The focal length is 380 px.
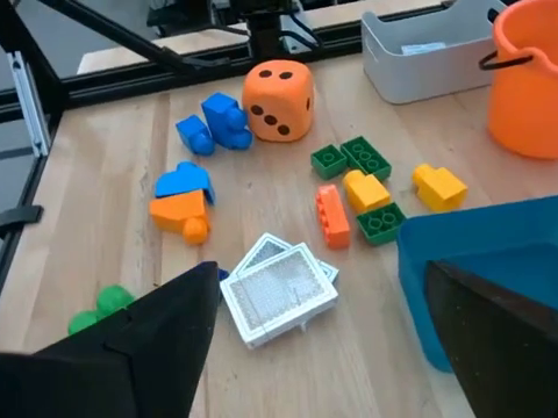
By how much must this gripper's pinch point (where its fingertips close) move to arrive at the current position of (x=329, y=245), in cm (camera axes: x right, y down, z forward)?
(4.1, 1.9, 28.5)

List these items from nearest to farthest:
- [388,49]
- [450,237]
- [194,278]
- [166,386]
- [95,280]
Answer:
[166,386] < [194,278] < [450,237] < [95,280] < [388,49]

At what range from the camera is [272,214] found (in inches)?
17.33

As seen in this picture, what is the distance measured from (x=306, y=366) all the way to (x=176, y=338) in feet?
0.92

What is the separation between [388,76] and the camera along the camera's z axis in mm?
502

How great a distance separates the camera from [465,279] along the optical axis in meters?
0.09

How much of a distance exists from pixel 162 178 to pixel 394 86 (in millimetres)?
331

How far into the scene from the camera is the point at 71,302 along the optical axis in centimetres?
39.9

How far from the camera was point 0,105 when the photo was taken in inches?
25.05

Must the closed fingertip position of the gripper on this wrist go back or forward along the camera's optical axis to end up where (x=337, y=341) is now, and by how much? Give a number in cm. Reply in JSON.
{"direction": "forward", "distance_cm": 23.0}

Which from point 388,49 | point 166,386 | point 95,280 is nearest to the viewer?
point 166,386

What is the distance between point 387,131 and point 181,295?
471 mm

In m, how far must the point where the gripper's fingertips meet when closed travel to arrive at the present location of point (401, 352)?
0.26

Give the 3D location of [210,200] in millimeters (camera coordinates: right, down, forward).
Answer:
(-82, -10, 454)

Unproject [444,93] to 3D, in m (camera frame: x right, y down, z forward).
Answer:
(0.236, -0.165, 0.530)

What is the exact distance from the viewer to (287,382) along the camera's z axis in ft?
1.06

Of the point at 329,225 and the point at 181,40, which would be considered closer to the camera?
the point at 329,225

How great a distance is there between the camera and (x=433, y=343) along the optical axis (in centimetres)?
30.6

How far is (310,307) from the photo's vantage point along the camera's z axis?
1.060 ft

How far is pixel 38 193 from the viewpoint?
20.14 inches

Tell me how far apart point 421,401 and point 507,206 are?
18.4cm

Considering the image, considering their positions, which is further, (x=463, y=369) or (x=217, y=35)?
(x=217, y=35)

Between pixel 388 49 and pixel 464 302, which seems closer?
pixel 464 302

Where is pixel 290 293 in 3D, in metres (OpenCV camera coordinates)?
(0.010, 0.075, 0.333)

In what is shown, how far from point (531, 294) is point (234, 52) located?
55.9cm

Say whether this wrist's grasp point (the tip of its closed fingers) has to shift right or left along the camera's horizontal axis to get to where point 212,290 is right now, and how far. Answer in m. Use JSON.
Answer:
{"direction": "left", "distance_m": 0.029}

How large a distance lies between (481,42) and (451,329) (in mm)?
498
